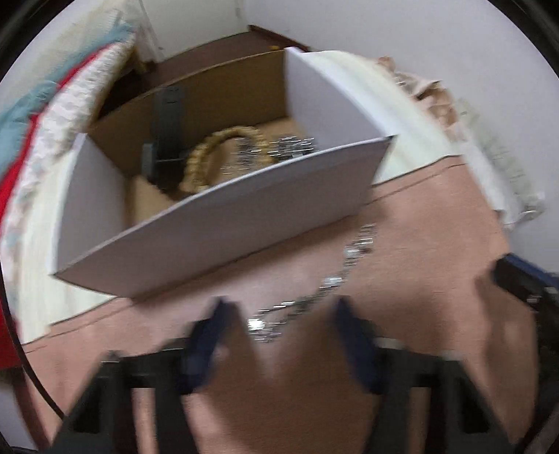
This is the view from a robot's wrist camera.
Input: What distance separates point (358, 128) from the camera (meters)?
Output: 0.103 m
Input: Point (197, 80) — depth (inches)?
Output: 5.3 in
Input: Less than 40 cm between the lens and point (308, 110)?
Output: Yes
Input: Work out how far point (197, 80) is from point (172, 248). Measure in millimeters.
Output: 126 mm
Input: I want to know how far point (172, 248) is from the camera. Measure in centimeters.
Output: 10.0 cm
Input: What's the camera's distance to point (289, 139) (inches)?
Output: 7.0 in
